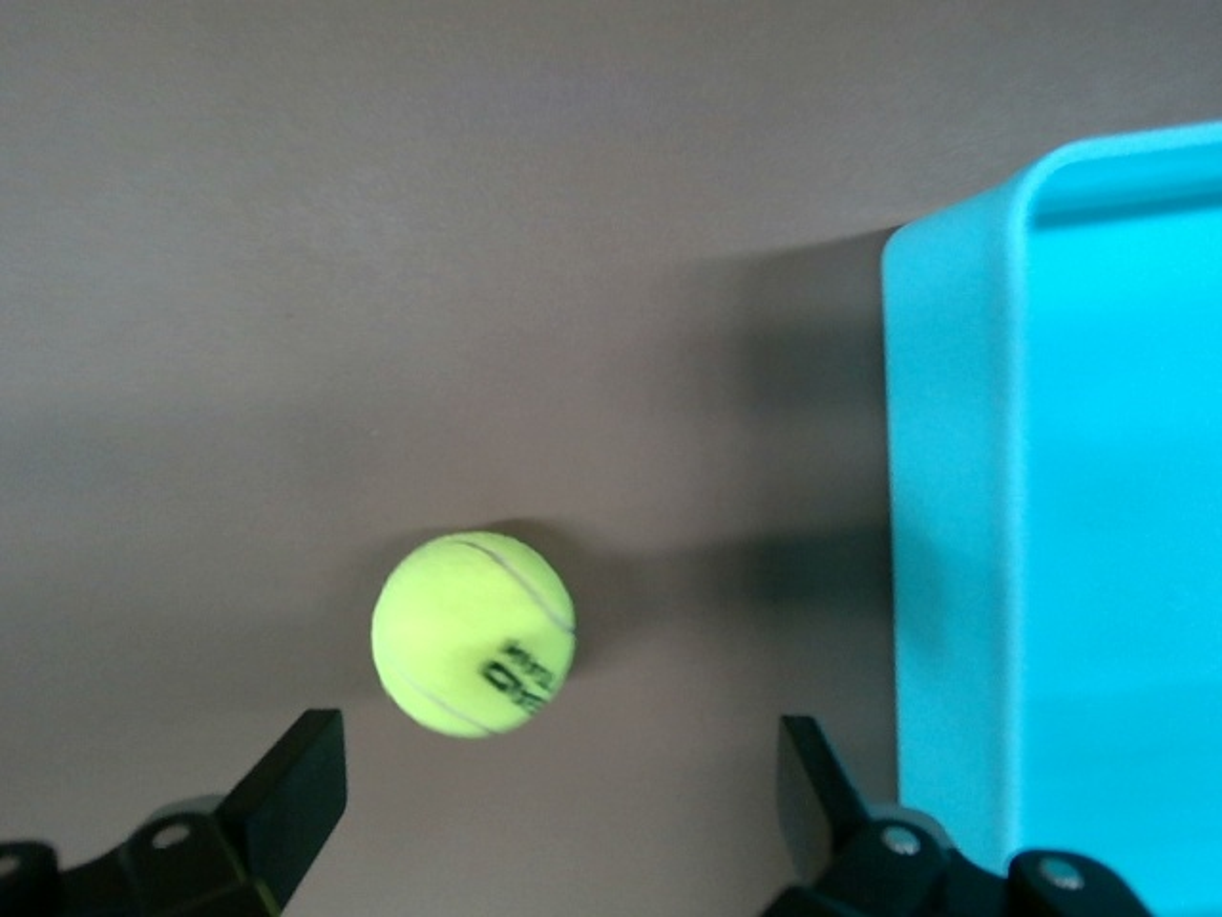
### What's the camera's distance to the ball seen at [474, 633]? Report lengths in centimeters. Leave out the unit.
21.3

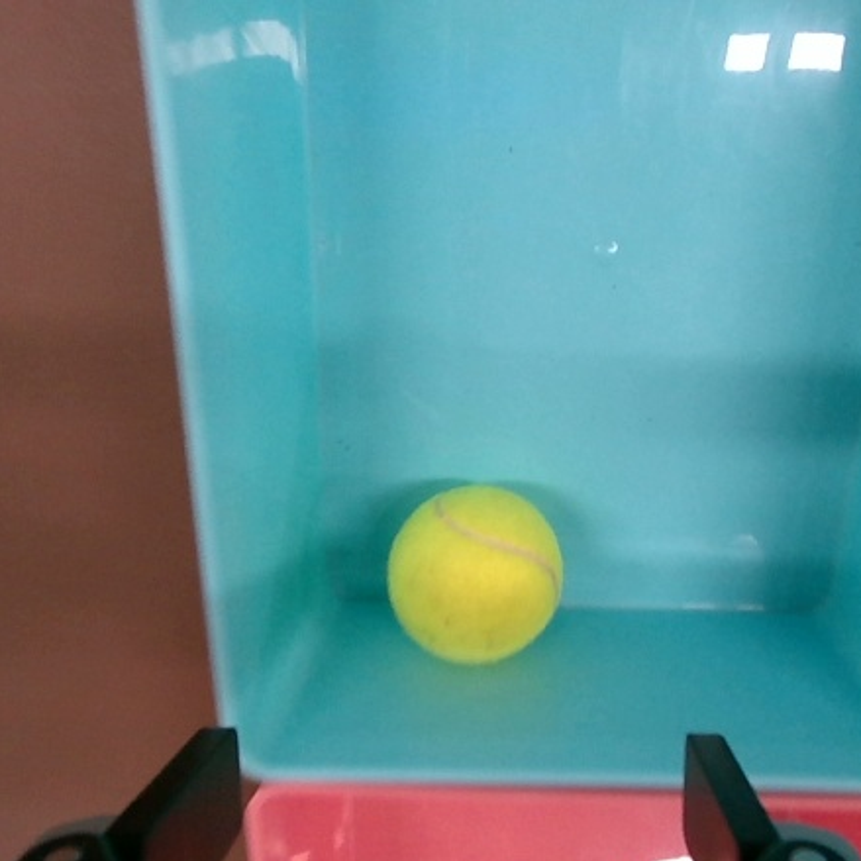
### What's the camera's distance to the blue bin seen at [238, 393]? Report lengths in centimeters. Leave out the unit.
22.4

